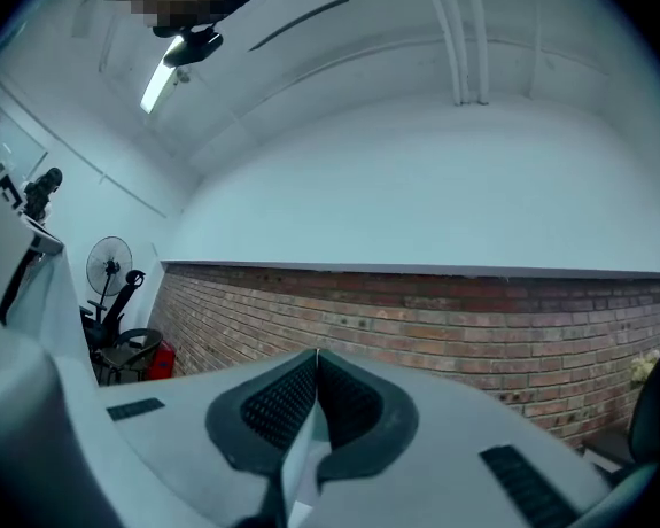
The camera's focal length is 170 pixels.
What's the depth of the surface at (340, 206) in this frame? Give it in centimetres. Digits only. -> 86.5
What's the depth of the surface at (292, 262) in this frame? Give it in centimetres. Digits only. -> 84.3
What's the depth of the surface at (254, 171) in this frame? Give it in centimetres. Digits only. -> 156.1
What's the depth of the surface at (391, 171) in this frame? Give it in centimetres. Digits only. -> 82.4
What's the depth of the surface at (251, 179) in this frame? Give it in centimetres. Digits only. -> 149.8
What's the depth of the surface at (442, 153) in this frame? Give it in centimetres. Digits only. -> 74.6
